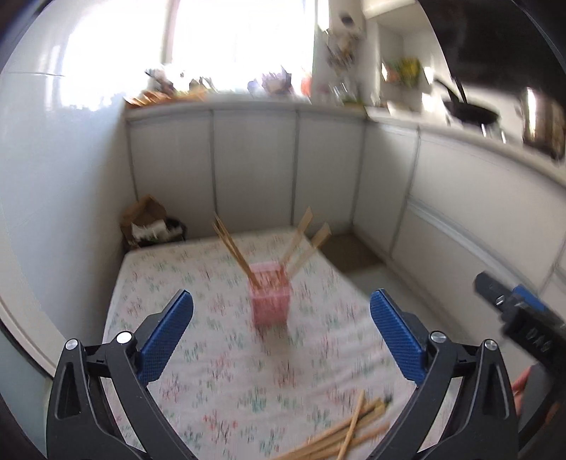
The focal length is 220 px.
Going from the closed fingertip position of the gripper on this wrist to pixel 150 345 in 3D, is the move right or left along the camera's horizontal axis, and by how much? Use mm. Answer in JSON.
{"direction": "left", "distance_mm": 49}

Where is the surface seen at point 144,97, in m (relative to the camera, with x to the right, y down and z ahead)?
(-0.725, -0.702, 0.808)

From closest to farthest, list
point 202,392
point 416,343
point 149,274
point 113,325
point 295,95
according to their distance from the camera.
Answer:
point 416,343
point 202,392
point 113,325
point 149,274
point 295,95

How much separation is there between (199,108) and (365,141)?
87.1cm

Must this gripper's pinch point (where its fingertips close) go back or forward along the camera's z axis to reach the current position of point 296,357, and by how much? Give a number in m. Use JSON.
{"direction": "forward", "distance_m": 0.222}

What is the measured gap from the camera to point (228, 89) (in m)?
1.267

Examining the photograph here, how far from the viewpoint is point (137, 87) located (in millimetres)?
737

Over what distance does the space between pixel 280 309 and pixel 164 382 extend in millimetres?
262

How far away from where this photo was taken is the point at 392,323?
8.2 centimetres

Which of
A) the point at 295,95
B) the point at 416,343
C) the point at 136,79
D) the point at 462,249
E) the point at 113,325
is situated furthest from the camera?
the point at 295,95

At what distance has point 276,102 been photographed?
0.864 m

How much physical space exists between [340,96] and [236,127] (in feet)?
2.504

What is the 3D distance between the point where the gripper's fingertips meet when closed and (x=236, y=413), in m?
0.285

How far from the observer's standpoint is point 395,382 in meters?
0.285

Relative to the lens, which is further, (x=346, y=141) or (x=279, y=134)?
(x=346, y=141)

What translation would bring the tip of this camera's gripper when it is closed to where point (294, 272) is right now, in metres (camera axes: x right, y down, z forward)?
(0.029, 0.071, 0.431)

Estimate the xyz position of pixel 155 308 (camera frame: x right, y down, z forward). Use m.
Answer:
(-0.289, 0.173, 0.412)

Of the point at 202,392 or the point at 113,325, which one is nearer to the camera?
the point at 202,392

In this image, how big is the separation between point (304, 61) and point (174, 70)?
96.2cm

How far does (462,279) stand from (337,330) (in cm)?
60.5

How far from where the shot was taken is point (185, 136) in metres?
0.820

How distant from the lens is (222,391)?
0.919ft

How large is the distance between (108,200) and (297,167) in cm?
86.7

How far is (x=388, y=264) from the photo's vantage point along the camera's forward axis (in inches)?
42.54

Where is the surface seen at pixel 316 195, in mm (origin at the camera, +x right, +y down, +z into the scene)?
(183, -201, 1173)

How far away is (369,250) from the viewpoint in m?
1.224
